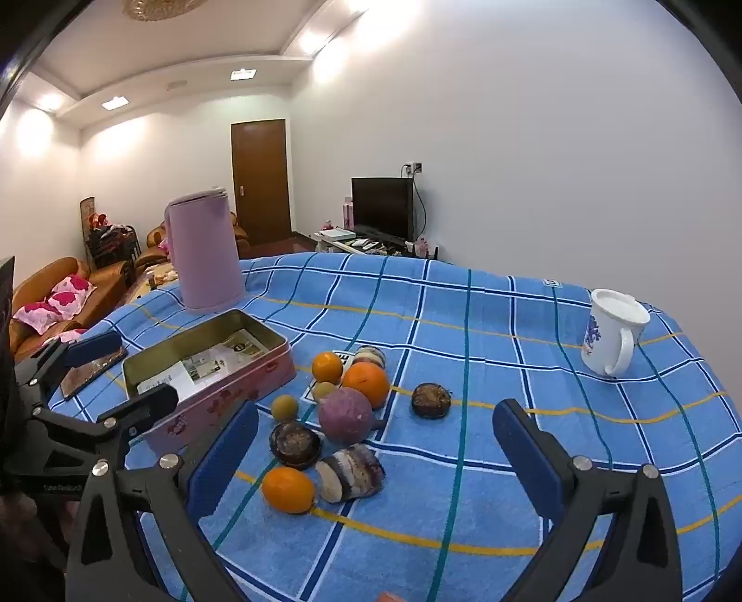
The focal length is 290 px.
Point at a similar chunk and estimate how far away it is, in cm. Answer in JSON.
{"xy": [370, 357], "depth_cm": 30.6}
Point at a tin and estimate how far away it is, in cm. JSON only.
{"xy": [278, 352], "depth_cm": 29.8}
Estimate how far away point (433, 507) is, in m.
0.179
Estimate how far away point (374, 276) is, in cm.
50.3
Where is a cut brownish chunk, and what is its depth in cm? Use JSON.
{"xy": [351, 473], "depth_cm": 18.0}
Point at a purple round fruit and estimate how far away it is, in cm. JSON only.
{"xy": [346, 415], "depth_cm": 21.8}
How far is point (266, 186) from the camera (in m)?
3.880
